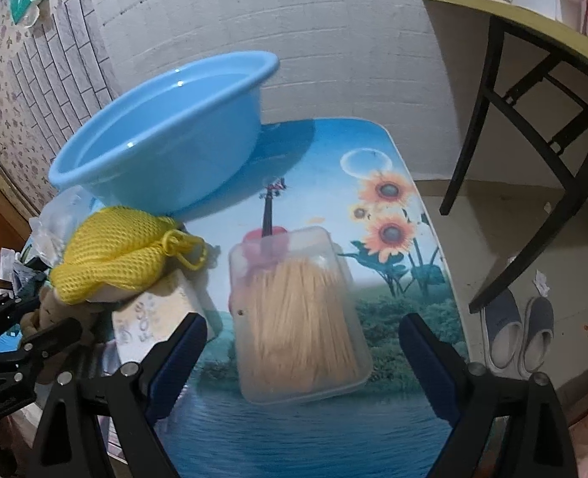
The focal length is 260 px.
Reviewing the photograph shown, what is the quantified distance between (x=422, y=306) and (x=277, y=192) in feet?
0.477

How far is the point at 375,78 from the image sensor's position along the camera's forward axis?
0.573 meters

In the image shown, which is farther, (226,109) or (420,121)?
(420,121)

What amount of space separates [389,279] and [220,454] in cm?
14.6

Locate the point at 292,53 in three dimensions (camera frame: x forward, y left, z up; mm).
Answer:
(541, 8, 473)

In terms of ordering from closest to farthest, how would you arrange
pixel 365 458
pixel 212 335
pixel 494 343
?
pixel 365 458, pixel 212 335, pixel 494 343

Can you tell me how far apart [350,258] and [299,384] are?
8.7cm

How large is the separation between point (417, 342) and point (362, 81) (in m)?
0.694

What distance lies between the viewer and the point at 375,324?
0.138 meters

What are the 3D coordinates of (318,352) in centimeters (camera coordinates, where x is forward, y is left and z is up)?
(12.8, -1.2, -6.0)

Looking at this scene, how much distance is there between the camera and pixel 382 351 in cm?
12.7

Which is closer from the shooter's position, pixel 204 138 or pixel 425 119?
pixel 204 138

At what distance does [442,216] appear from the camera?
0.819 meters

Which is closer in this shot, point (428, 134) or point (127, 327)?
point (127, 327)

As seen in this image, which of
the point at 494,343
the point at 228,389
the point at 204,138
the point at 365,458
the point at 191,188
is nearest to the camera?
the point at 365,458

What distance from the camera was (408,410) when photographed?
103 mm

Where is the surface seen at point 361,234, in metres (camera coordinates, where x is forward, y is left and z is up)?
(0.179, -0.048, 0.003)

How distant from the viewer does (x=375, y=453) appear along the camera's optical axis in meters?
0.092

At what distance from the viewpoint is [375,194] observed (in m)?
0.201

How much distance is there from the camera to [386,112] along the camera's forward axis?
654 mm

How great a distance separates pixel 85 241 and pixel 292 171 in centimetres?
18.1

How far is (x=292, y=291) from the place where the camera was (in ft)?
0.501

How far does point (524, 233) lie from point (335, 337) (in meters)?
1.039
